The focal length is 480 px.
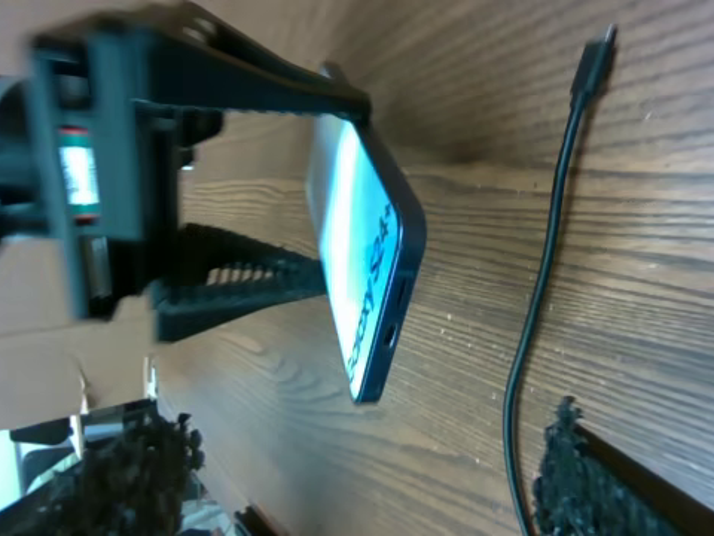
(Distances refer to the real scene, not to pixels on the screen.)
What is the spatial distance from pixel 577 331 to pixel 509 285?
4.0 cm

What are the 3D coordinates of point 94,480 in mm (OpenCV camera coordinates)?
(-36, 29, 66)

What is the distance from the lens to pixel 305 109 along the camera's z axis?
0.164 metres

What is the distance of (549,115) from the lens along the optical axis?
0.691 ft

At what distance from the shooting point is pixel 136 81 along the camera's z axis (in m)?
0.138

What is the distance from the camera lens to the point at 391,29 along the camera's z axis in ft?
0.936

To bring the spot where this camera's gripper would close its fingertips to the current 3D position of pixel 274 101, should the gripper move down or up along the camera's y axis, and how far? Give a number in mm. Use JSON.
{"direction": "up", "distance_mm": 88}

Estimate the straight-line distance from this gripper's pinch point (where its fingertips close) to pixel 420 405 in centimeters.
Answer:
21.2

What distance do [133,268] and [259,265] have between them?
54 millimetres

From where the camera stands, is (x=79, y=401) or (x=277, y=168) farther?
(x=79, y=401)

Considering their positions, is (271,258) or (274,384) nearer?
(271,258)

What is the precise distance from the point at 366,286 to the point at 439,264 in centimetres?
13.4

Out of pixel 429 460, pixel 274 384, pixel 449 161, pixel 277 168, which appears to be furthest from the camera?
pixel 274 384

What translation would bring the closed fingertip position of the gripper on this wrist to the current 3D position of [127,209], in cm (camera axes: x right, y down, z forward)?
(-7.6, -5.3, 6.2)

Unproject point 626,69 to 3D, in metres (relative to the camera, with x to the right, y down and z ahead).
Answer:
(0.105, -0.077, 0.183)

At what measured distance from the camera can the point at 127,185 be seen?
0.502 ft

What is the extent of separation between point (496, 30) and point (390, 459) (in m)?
0.266

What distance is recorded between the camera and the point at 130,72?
13.6cm

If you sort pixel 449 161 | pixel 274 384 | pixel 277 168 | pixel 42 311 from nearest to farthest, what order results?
pixel 449 161 < pixel 277 168 < pixel 274 384 < pixel 42 311

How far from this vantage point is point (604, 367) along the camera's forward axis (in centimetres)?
20.2

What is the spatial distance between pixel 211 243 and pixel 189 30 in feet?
0.322

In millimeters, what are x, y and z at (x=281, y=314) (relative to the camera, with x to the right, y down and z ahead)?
(-67, 42, 436)

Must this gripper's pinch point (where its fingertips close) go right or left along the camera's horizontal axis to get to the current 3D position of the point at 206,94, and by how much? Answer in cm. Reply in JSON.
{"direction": "left", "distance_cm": 4.8}

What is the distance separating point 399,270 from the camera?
12.6cm

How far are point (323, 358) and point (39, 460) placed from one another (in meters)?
3.393

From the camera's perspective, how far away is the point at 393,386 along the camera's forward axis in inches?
12.44

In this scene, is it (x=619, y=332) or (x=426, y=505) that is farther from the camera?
(x=426, y=505)
